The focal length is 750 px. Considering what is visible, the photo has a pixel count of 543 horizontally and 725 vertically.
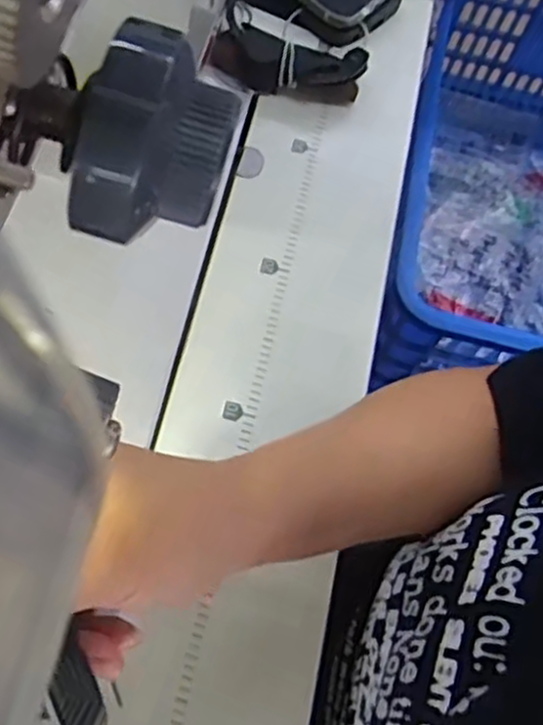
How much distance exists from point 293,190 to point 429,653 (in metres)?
0.301

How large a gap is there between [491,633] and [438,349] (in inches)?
17.79

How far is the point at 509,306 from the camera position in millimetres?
1004

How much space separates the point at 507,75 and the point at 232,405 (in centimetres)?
87.9

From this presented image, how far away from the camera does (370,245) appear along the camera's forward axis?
0.498 m

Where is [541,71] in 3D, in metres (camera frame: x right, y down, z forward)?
(0.394, -0.426, 1.076)

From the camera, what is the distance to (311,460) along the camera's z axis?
304 millimetres

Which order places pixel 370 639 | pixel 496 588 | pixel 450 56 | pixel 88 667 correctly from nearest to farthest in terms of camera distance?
pixel 88 667
pixel 496 588
pixel 370 639
pixel 450 56

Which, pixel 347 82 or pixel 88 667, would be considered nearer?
pixel 88 667

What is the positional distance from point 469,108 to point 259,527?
0.999 metres

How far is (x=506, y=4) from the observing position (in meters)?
0.976

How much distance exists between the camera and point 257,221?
1.613 feet

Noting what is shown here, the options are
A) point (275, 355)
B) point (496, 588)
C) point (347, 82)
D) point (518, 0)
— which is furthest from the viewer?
point (518, 0)

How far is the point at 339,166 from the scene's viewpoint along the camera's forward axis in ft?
1.691

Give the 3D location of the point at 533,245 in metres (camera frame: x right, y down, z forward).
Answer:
(0.361, -0.165, 1.046)

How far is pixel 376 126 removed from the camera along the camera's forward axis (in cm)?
52.5

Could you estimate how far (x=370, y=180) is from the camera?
0.515 meters

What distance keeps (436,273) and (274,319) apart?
59.0 centimetres

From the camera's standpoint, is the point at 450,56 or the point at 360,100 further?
the point at 450,56

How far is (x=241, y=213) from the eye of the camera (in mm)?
492

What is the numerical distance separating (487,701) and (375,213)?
12.38 inches

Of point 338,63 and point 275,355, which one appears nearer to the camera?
point 275,355

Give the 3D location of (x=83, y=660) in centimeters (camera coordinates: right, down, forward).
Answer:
(-5.7, 8.9, 23.4)
